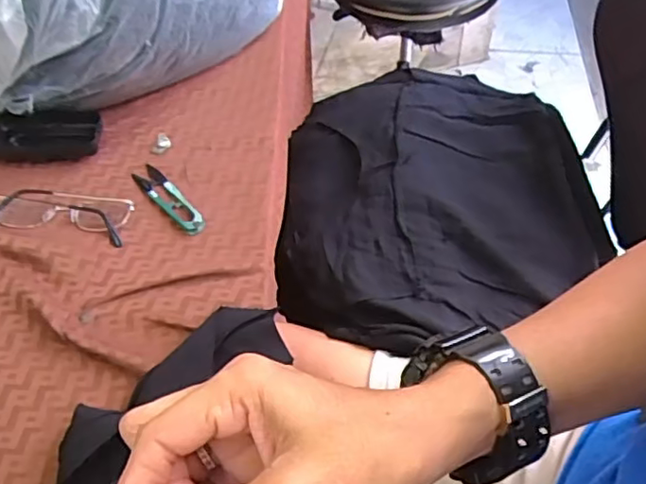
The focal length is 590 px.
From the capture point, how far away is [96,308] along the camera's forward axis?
0.464m

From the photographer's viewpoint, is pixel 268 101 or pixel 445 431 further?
pixel 268 101

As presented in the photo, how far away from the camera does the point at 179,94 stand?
2.093 ft

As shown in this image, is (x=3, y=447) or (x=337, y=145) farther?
(x=337, y=145)

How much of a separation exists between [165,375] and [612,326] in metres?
0.287

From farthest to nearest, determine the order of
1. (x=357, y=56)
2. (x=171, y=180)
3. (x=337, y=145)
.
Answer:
(x=357, y=56)
(x=337, y=145)
(x=171, y=180)

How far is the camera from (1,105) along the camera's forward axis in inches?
20.79

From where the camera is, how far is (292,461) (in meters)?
0.220

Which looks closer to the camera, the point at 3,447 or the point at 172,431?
the point at 172,431

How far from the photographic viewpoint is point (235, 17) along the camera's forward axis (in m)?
0.631

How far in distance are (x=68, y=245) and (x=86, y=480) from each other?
0.205m

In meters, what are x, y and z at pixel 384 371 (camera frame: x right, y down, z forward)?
(0.055, 0.116, 0.536)

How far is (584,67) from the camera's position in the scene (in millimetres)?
1654

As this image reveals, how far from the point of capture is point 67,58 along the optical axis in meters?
0.505

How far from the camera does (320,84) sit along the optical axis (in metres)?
1.589

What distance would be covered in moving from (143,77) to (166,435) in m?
0.447

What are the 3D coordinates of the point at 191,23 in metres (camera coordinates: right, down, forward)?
(-0.129, -0.215, 0.576)

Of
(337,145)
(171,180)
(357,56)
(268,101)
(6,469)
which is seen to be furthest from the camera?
(357,56)

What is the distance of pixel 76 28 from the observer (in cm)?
48.0

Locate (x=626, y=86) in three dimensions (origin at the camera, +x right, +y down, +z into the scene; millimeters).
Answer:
(325, -167, 657)

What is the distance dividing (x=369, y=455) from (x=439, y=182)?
0.479 m

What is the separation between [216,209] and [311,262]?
5.79 inches

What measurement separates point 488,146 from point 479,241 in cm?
14.9
